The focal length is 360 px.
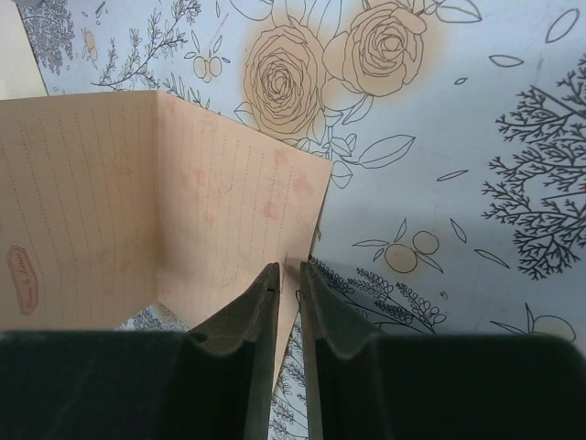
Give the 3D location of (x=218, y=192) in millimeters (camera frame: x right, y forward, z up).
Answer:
(-36, 171, 15)

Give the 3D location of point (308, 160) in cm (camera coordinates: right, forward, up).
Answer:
(0.6, 13.7, 2.4)

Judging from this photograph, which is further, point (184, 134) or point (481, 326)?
point (184, 134)

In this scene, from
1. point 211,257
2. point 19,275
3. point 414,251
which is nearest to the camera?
point 414,251

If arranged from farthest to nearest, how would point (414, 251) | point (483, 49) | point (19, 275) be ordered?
point (19, 275) → point (414, 251) → point (483, 49)

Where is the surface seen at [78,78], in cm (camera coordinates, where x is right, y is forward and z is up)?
(-14.3, 23.7, 9.7)

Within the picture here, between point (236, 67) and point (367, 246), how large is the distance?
3.52 inches

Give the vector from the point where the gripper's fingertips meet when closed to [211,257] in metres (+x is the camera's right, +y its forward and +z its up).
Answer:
(-0.041, 0.039, 0.002)

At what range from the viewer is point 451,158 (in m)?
0.10

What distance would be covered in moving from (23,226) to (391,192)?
0.14 metres

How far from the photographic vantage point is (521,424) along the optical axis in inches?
1.13

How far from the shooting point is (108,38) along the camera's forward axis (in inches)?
7.91

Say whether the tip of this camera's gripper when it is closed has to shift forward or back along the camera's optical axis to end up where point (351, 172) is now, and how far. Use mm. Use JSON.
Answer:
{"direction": "back", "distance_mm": 23}

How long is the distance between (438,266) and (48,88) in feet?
1.00

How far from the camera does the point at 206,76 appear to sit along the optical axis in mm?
160

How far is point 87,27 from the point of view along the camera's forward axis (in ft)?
0.70

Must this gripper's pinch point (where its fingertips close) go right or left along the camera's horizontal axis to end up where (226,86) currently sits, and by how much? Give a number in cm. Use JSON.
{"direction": "left", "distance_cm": 2.7}

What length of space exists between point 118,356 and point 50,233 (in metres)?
0.14

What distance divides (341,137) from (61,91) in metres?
0.24

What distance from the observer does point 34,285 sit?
14.6cm

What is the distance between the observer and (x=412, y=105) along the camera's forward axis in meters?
0.11

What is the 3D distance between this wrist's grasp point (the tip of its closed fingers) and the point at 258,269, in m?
0.03

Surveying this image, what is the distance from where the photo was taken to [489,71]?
0.304 feet

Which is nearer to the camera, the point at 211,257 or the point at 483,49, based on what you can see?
the point at 483,49

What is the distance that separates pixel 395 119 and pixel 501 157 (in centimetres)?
3.2

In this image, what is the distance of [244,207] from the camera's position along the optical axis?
164 millimetres

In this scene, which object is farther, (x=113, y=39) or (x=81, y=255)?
(x=113, y=39)
